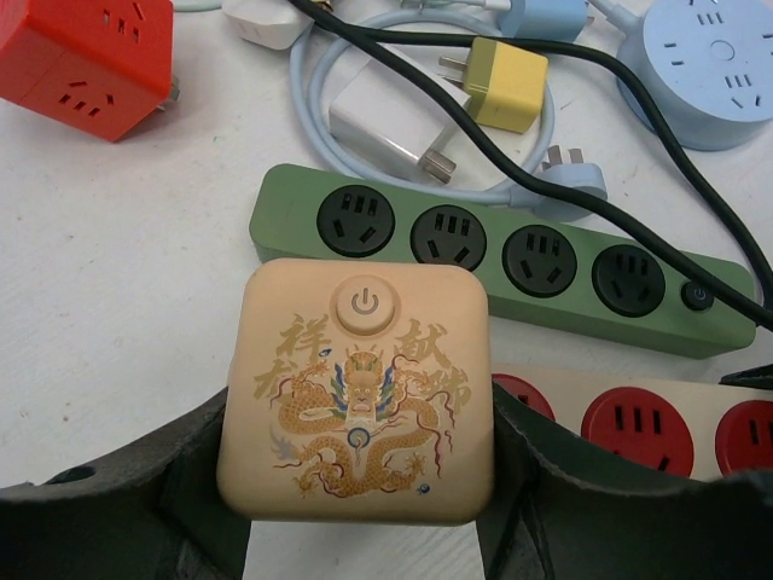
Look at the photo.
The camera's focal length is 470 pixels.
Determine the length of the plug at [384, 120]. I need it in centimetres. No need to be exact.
7cm
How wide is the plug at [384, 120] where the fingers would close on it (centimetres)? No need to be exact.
4cm
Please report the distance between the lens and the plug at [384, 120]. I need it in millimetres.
240mm
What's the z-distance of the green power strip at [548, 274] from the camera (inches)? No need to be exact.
9in
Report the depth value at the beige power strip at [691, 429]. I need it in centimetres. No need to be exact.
16cm
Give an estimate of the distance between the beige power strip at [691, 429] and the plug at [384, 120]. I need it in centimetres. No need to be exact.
19cm
